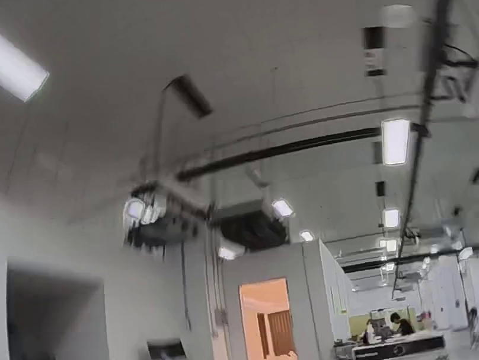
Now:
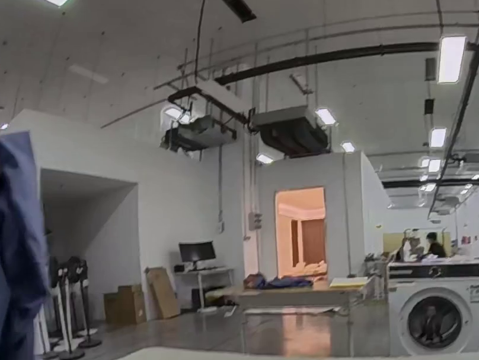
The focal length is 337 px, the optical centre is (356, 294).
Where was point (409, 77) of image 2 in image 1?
[359, 162]
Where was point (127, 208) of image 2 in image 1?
[94, 307]
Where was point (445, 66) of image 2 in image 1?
[391, 149]
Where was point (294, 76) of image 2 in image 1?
[250, 170]
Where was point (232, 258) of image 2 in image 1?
[201, 355]
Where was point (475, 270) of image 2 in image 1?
[440, 341]
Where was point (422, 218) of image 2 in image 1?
[387, 297]
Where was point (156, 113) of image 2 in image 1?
[119, 210]
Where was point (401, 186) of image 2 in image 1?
[362, 269]
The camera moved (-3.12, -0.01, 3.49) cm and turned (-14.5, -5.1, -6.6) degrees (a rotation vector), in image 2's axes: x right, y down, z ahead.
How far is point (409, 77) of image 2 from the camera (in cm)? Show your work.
Match in image 1: (359, 162)
Lens distortion: too large to triangulate
Depth ≈ 716.2 cm
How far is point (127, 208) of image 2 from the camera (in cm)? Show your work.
Match in image 1: (94, 307)
Lens distortion: too large to triangulate
Depth ≈ 476.9 cm
